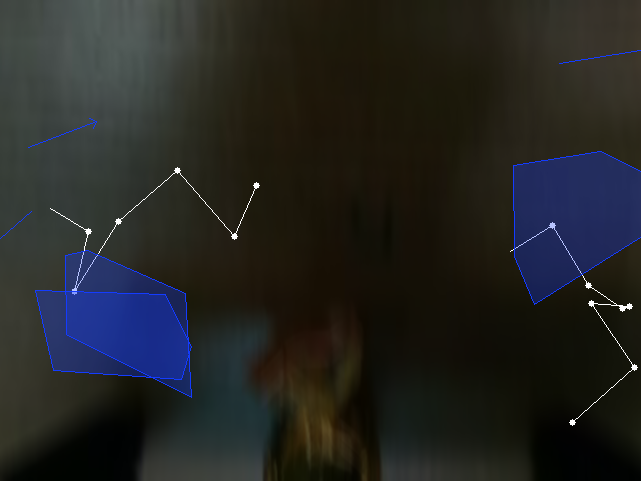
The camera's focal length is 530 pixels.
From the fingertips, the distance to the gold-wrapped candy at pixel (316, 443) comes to 19 mm.
